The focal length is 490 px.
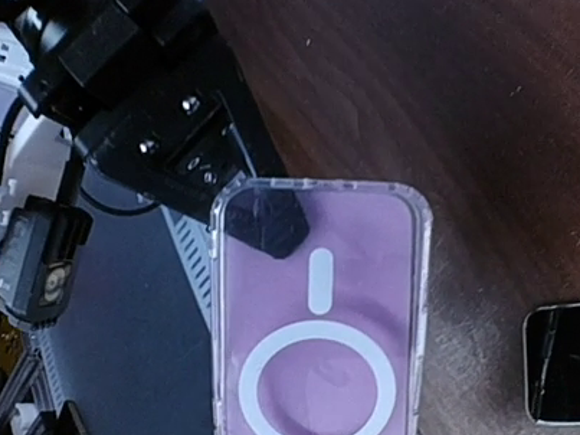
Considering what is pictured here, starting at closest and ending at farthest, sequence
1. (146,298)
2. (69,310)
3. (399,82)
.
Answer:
(399,82) → (146,298) → (69,310)

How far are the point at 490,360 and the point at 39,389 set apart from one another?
68.3cm

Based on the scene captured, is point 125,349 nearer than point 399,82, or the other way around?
point 399,82

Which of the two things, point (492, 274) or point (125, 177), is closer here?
point (125, 177)

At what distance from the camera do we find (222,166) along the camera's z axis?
0.176m

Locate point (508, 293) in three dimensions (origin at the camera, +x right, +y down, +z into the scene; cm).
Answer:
(13.2, 4.6, 27.4)

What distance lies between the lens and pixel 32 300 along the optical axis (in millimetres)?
176

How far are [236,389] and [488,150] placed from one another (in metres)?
0.223

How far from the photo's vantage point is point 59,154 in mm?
183

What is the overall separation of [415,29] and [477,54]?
2.34 inches

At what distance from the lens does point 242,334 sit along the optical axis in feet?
0.563

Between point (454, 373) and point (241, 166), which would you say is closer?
point (241, 166)

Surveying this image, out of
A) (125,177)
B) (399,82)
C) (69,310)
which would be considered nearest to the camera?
(125,177)

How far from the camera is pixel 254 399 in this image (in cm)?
17.0

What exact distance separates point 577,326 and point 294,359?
0.571 ft

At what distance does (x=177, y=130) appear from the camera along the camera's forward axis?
0.167 m

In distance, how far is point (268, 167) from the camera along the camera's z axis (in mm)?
171

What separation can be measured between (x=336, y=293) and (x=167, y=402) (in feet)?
1.169

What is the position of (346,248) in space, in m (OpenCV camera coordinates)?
(0.020, 0.011, 0.172)

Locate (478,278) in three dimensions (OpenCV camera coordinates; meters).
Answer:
(0.117, 0.039, 0.288)

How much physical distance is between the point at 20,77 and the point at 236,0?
0.254m

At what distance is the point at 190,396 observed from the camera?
1.432ft

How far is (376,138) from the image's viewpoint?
1.168 feet
